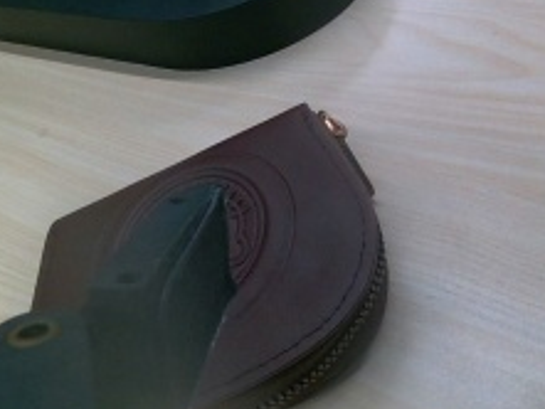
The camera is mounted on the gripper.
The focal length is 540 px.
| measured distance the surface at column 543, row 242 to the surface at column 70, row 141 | 20.9 centimeters |
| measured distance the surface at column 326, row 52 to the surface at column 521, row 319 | 14.5 centimeters |
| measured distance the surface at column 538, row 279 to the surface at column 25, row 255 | 19.0 centimeters |
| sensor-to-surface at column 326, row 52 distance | 23.8 centimeters |
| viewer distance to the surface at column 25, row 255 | 22.6 centimeters |
